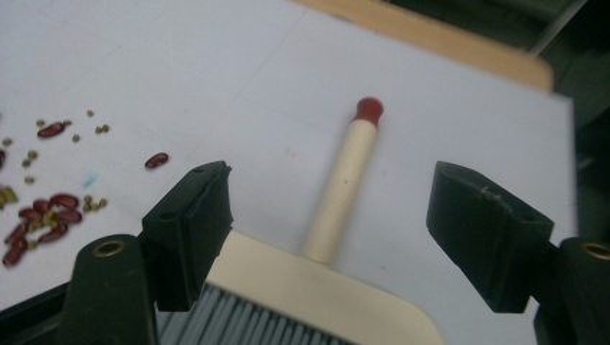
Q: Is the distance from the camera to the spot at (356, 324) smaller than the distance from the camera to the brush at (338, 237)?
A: yes
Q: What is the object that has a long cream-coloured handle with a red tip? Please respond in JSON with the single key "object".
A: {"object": "brush"}
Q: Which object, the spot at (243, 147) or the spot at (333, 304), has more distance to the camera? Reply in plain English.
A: I'd go with the spot at (243, 147).
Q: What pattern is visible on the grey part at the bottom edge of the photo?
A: Parallel stripes or ridges
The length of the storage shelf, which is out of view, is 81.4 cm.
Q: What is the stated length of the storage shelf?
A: 81.4 cm
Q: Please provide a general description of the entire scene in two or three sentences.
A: A cream-coloured brush with a red-tipped handle and grey bristles lies on a white surface between the two dark jaws of a gripper. Dark red beans and smaller greenish beans are scattered on the left side of the surface. A light brown strip runs along the far edge, and the background beyond it is dark and blurred.
